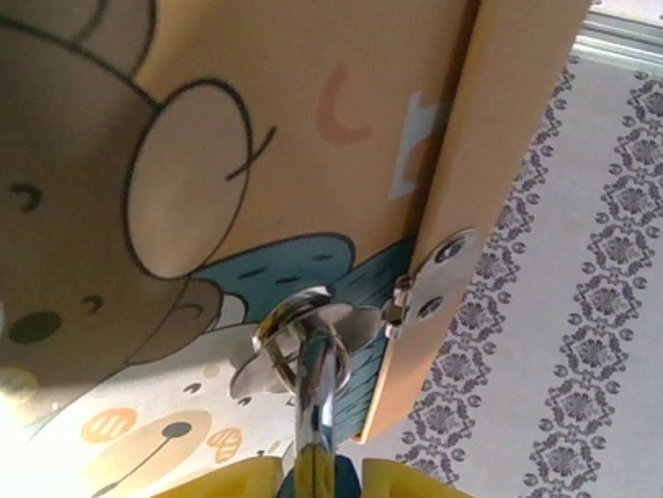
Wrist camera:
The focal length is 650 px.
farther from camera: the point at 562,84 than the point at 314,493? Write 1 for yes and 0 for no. 1
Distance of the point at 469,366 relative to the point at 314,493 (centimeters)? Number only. 66.7
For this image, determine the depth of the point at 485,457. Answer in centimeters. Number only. 68.8
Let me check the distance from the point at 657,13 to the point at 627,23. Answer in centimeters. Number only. 3.3
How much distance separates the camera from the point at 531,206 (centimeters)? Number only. 74.3
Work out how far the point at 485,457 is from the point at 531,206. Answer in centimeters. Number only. 28.5
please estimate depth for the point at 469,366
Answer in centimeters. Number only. 71.0
